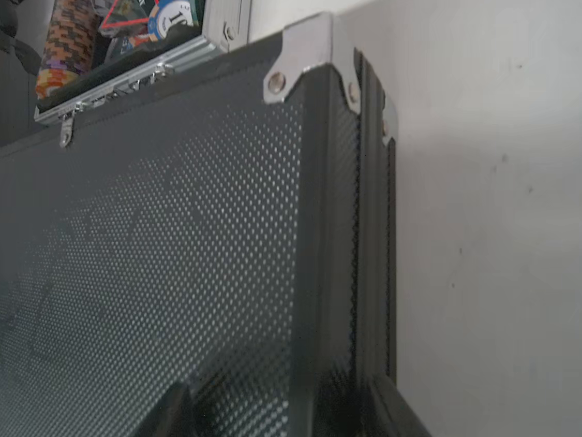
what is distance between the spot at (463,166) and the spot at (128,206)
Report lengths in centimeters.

Around 12.7 centimeters

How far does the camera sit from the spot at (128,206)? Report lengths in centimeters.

Around 12.9 centimeters

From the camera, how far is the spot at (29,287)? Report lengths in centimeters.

Around 16.1 centimeters

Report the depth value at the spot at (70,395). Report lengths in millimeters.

Around 125 millimeters

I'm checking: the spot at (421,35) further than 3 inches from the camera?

Yes

